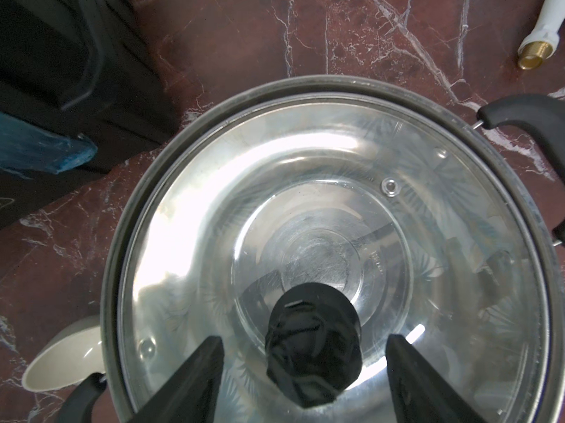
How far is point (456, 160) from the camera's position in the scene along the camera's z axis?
0.13 metres

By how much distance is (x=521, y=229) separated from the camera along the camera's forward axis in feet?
0.39

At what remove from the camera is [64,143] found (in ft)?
0.63

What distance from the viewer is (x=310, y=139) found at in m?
0.16

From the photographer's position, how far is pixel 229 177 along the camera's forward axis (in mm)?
176

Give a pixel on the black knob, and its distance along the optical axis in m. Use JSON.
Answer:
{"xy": [311, 351], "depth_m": 0.089}

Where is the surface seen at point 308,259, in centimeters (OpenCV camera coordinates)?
(2.8, 4.8, 25.1)

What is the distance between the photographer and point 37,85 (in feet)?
0.51

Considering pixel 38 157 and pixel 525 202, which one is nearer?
pixel 525 202

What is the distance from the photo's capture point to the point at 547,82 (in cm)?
21.6

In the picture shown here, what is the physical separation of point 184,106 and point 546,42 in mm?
364

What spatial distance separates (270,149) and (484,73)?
0.801ft

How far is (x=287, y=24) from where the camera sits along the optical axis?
263 millimetres

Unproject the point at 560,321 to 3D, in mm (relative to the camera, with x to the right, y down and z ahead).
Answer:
(144, 54, 110)

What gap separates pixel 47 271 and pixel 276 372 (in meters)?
0.34

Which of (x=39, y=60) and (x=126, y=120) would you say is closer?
(x=39, y=60)

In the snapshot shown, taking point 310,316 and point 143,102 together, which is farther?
point 143,102

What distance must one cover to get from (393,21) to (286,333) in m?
0.30

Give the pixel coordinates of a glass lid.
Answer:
[331, 175]
